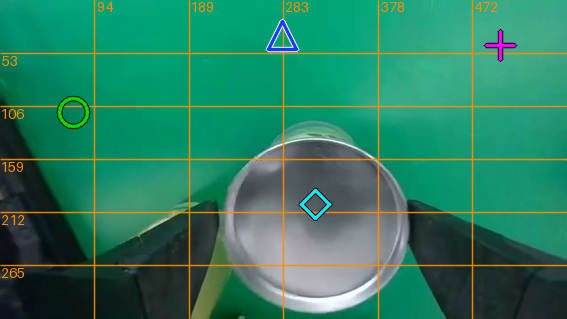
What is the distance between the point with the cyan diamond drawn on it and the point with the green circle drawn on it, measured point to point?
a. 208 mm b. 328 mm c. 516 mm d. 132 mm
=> a.
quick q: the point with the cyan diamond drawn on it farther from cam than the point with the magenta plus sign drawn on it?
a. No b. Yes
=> a.
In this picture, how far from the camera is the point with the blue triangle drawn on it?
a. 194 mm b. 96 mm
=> a.
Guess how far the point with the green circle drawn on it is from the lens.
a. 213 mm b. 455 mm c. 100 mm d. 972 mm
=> a.
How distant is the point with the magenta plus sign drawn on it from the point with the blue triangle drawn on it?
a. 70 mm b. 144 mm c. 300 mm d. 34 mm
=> b.
